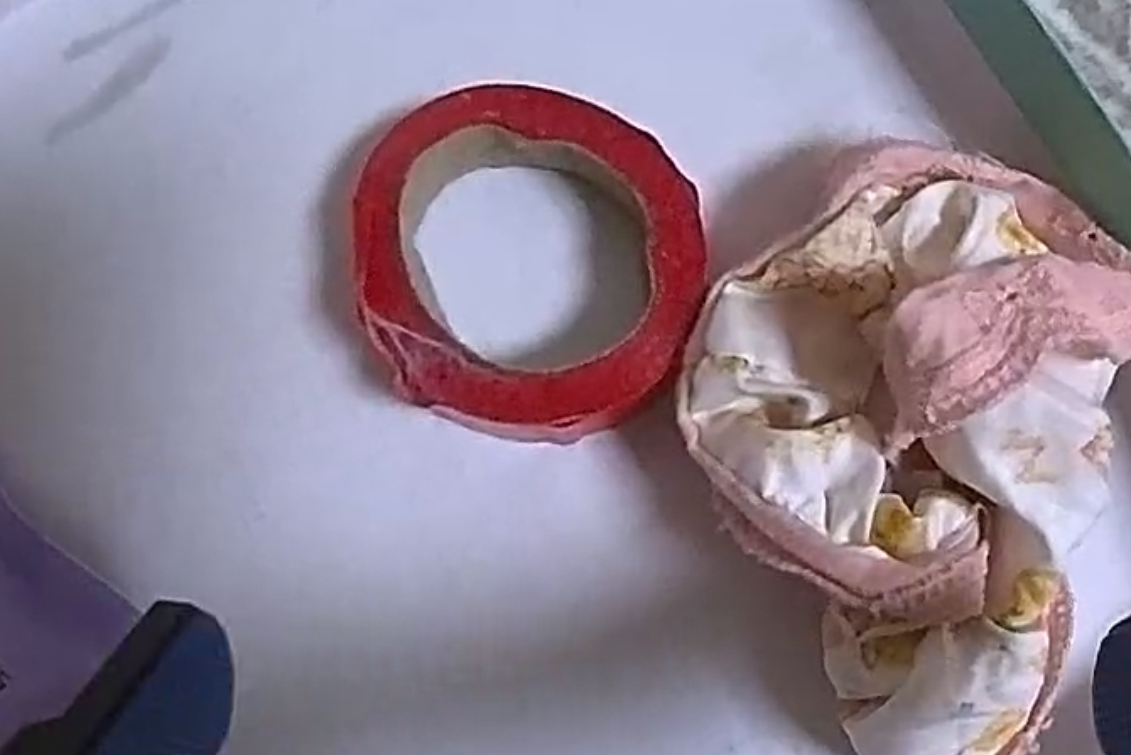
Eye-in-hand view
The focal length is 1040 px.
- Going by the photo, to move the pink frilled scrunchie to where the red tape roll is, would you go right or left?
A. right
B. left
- B
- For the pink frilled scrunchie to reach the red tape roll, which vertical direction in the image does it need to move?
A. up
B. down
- A
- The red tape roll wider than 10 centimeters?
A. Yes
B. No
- B
